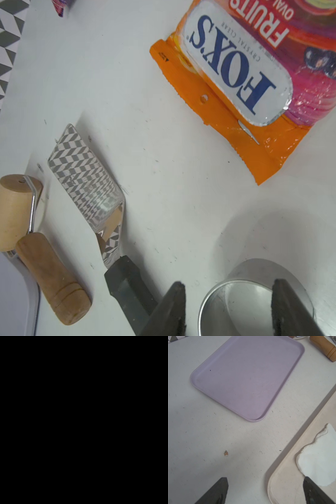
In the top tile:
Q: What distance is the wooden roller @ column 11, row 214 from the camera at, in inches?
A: That's 11.6 in.
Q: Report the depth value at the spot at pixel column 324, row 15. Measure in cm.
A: 8.7 cm or so.
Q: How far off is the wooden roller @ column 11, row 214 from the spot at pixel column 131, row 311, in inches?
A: I get 8.1 in.
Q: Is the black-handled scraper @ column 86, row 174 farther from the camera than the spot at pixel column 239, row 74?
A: yes
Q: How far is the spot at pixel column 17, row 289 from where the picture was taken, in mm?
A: Around 340 mm.
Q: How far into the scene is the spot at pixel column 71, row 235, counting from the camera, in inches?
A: I'd estimate 10.4 in.
